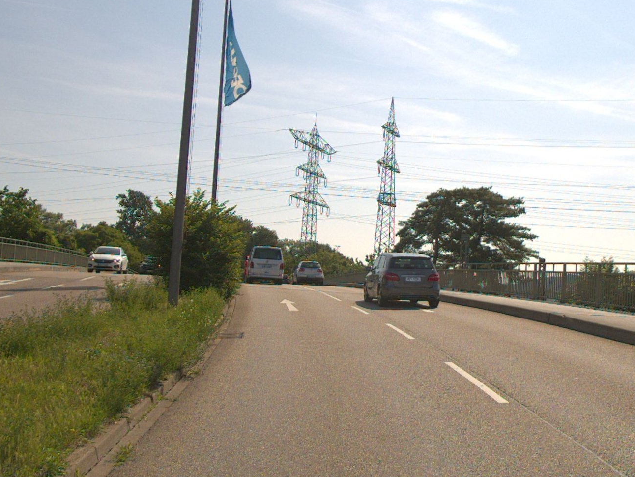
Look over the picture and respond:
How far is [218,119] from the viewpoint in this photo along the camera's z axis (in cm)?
3237

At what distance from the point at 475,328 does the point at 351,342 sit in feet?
11.7

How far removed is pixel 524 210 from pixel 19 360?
191ft

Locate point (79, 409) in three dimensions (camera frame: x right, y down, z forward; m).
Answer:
(-2.01, 1.38, 6.84)

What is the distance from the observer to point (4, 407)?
6460 mm

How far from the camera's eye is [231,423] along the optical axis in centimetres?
720

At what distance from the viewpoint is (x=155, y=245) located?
2201 centimetres

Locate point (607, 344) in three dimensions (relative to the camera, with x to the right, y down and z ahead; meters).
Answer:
(4.87, 1.70, 13.05)

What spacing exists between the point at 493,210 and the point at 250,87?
120 feet

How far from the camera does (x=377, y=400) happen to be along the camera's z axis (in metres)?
8.28

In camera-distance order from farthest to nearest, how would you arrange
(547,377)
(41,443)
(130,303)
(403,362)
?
(130,303)
(403,362)
(547,377)
(41,443)

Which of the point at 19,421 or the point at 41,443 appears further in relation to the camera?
the point at 19,421

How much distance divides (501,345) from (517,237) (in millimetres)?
54064

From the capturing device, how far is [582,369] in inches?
405

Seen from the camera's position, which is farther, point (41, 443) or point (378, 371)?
point (378, 371)

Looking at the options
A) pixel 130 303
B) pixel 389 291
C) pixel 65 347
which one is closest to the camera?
pixel 65 347

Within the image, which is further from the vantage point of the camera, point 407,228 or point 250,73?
point 407,228

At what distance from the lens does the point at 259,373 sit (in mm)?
10205

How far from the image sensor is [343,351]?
40.7ft

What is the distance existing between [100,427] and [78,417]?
0.74 ft

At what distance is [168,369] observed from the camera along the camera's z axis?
27.8 feet

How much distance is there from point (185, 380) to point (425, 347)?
460 cm

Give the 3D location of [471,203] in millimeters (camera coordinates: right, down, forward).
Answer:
(12832, -2831, 65420)
